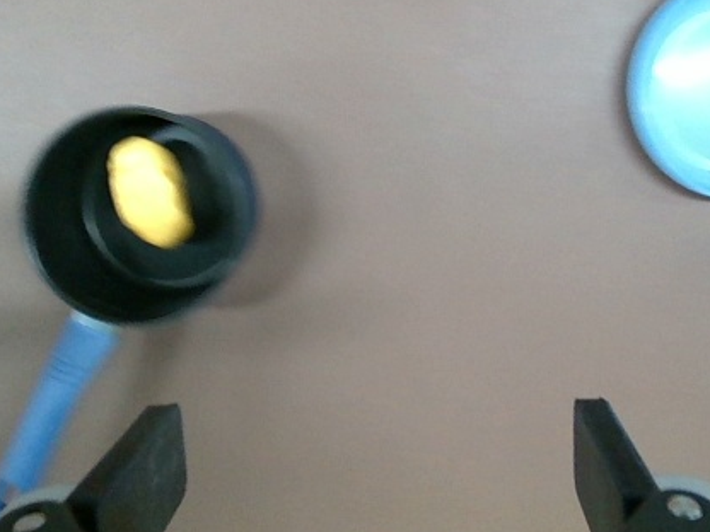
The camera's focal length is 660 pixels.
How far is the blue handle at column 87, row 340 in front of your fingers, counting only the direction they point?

~34.2 cm

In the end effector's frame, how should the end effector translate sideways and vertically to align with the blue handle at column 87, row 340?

24.9 cm left / 11.2 cm down

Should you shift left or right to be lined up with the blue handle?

left

